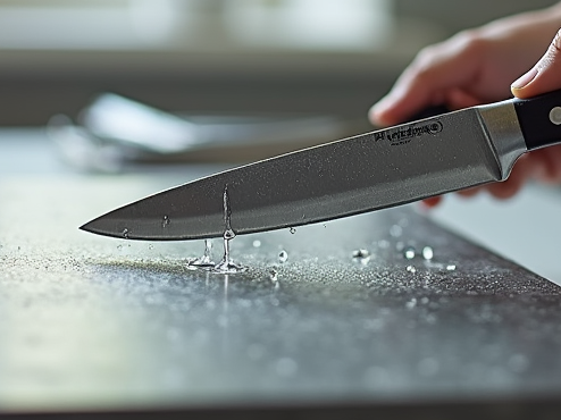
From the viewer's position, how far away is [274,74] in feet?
6.95

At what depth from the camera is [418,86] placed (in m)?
0.97

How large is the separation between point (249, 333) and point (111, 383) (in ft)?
0.30

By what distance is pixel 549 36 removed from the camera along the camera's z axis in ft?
3.23

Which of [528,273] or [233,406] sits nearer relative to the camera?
[233,406]

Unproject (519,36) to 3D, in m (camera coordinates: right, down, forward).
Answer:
(0.17, -0.13, 0.97)

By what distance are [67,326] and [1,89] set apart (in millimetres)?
1584

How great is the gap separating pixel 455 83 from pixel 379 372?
1.63 ft

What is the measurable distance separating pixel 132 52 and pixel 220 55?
0.44 ft

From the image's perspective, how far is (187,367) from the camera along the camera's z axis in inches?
20.3

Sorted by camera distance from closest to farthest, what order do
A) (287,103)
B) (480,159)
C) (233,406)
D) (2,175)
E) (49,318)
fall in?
(233,406)
(49,318)
(480,159)
(2,175)
(287,103)

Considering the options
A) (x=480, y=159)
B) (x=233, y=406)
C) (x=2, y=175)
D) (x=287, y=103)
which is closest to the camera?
(x=233, y=406)

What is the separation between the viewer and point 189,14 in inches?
89.5

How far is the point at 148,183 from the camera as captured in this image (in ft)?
3.51

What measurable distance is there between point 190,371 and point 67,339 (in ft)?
0.22

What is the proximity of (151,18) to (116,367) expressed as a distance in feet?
6.23

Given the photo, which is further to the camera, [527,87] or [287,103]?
[287,103]

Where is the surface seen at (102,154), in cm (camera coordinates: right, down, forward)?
(-17, -5, 128)

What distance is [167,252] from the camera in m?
0.75

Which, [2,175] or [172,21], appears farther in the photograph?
[172,21]

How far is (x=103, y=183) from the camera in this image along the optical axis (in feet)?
3.35

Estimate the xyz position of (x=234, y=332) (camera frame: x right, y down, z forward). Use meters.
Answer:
(-0.02, 0.05, 0.57)

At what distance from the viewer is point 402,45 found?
205 cm
